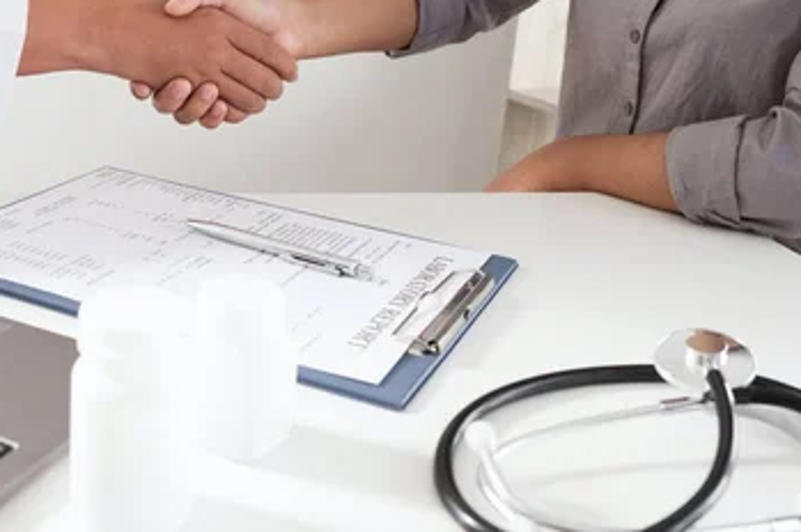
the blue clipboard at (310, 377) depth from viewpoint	0.810 metres
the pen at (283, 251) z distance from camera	0.952 metres
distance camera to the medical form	0.937 metres
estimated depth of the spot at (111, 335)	0.687 metres
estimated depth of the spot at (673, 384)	0.785 metres
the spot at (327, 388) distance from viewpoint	0.805 metres
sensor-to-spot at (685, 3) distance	1.206 metres
